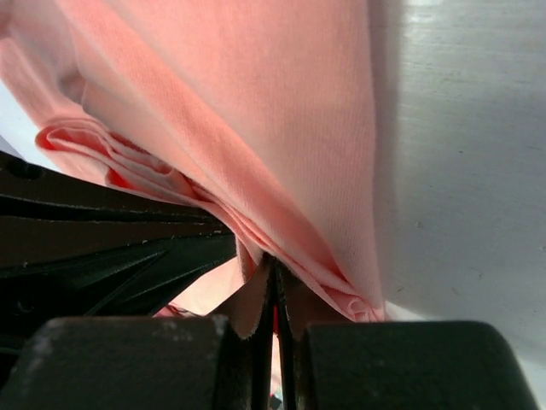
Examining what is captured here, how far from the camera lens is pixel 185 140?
100 millimetres

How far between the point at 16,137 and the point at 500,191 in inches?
20.56

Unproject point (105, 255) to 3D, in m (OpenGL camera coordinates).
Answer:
(-0.055, -0.014, -0.104)

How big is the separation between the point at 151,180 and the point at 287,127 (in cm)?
7.4

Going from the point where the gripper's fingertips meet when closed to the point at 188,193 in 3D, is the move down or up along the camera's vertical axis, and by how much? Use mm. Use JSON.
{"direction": "up", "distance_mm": 24}

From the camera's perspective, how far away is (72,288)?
0.11 m

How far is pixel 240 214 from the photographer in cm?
11.7

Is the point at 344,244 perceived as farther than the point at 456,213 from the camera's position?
Yes

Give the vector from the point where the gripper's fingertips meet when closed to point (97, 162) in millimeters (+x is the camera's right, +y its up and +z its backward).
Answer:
(-84, 40, -7)

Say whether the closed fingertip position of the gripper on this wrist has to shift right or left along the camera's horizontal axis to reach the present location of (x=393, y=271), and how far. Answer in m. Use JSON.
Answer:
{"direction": "right", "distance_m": 0.037}

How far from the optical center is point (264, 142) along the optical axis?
0.09 m

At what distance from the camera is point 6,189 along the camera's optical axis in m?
0.09

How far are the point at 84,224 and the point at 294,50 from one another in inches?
3.16

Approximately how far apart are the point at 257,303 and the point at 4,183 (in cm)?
8.0

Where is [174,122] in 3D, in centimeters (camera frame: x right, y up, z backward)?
(-3.1, 2.5, -9.7)

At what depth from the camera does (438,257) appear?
0.09 m

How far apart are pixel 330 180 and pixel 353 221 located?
0.01 metres

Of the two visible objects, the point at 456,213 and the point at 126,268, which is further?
the point at 126,268

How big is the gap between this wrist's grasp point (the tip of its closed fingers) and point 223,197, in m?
0.05

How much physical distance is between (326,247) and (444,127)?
0.180 ft

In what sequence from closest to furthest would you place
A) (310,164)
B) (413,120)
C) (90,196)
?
(413,120) → (310,164) → (90,196)

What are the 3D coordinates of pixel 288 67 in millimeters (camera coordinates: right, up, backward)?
(2, 30, -71)

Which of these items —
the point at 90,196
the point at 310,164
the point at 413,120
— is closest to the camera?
the point at 413,120

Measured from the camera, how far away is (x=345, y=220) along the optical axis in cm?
9.4

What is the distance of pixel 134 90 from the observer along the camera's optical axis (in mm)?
97

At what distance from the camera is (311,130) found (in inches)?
3.12
